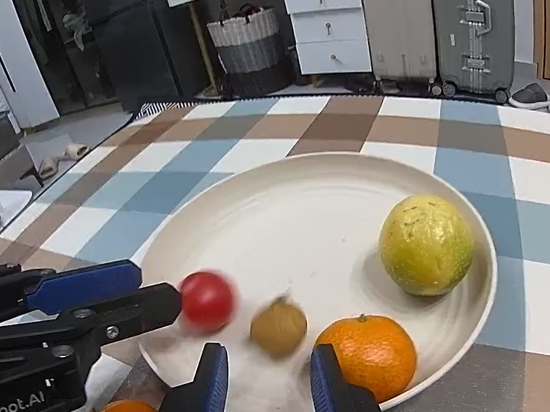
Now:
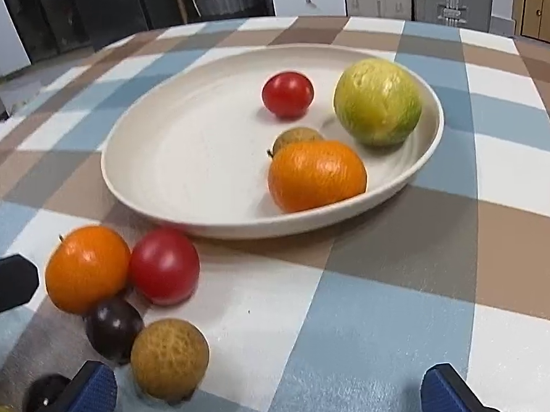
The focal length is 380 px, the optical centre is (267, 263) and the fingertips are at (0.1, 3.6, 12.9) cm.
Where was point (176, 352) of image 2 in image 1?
out of view
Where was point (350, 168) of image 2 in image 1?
[400, 359]
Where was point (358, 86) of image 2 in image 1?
[409, 239]
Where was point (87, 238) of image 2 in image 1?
out of view
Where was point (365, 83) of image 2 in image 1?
[416, 235]
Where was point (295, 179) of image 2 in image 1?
[343, 373]
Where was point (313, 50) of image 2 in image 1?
[349, 158]
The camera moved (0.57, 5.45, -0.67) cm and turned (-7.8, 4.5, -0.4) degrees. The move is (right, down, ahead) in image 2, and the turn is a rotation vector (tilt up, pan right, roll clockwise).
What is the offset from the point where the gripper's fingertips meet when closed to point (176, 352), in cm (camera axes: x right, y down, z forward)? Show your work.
In image 1: out of view, so can't triangulate
Depth ≈ 11.7 cm
Right of the camera ≈ -2.9 cm
Down from the camera ≈ 2.9 cm
From the fingertips = (right, down, depth) - fingertips = (-2.9, 2.9, 11.7) - (0.1, 3.6, 12.9) = (-3.0, -0.7, -1.2) cm
Would the fingertips close on that exact spot? maybe
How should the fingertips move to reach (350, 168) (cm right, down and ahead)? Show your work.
In image 1: (400, 359)
Lens distortion: noticeable, but triangulation still works here
Without the rotation = (400, 359) rotated by (7.8, -4.5, 0.4) degrees = (364, 305)
Shift in y = 305 - 168 = 137 px
Pixels from centre = 305 - 263 = 42 px
Depth = (focal length × move down - pixels from centre × move ahead) / shift = (380 × 5.45 - 42 × (-0.67)) / 137 = (2071 - (-28.14)) / 137 = 2099.14 / 137 = 15.3 cm
Right of the camera ≈ 3.5 cm
Down from the camera ≈ -4.0 cm
From the fingertips = (right, down, depth) - fingertips = (3.5, -4.0, 15.3) - (0.1, 3.6, 12.9) = (3.4, -7.6, 2.4) cm
Would the fingertips close on that exact spot? no
